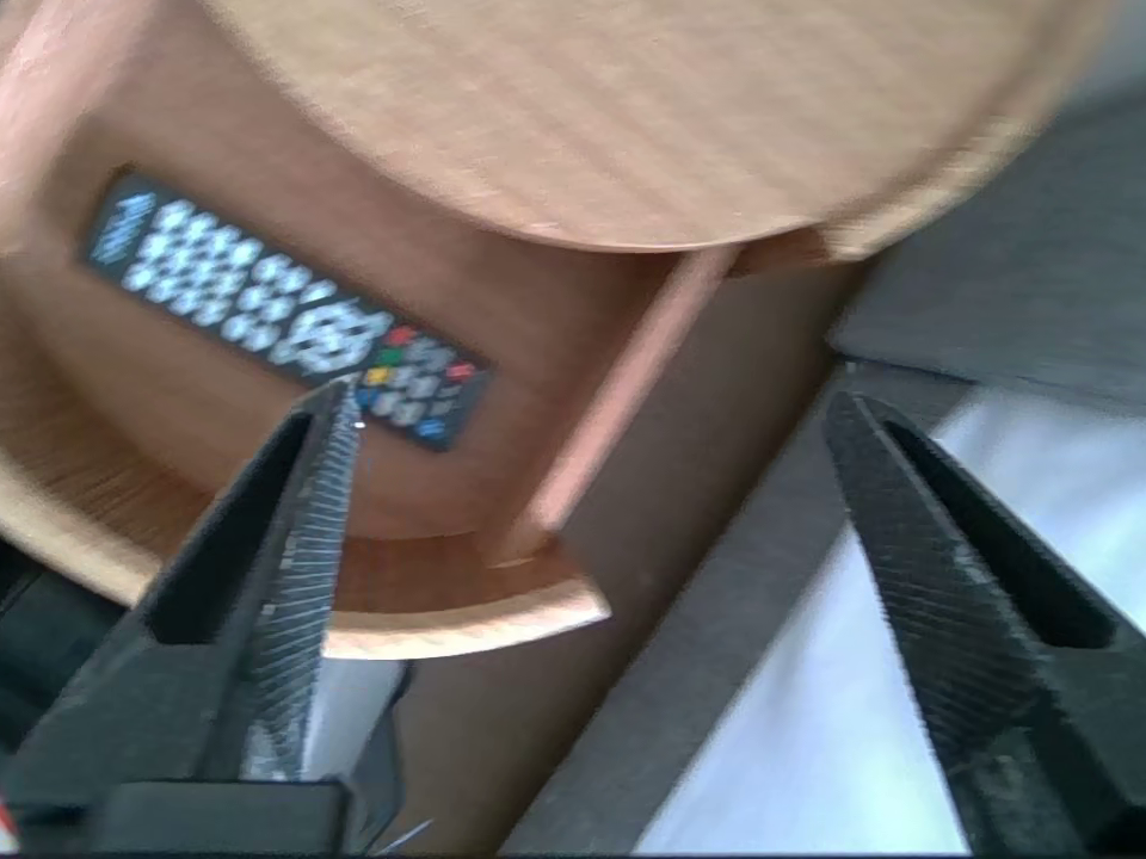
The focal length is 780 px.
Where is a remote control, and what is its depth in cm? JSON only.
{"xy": [167, 252], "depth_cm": 34.3}
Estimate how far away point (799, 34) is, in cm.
27.6
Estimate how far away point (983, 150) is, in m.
0.291
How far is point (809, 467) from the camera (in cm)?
76.0
